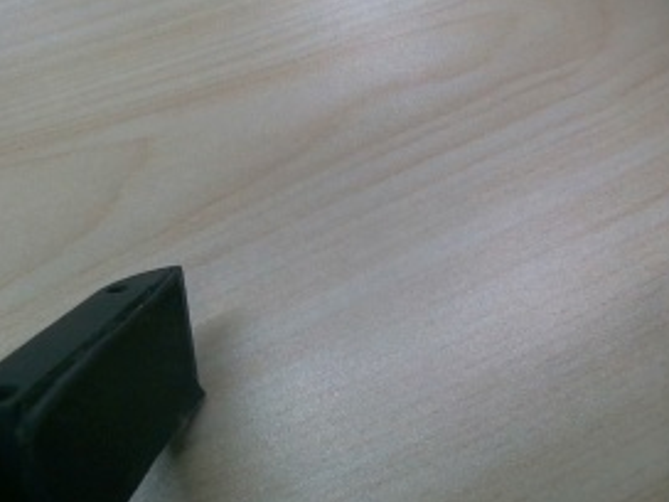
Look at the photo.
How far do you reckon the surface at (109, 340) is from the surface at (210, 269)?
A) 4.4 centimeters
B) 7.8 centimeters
A
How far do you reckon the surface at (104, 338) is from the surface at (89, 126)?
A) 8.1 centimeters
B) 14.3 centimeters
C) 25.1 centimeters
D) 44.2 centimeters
A
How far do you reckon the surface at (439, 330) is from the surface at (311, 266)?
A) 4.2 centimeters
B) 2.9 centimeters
B
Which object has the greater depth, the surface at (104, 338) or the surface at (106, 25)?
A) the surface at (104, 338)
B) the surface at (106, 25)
B
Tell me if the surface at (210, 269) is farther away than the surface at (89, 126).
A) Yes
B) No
B
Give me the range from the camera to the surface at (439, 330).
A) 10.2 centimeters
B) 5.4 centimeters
A
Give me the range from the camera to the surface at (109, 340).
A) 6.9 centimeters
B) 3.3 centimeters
A
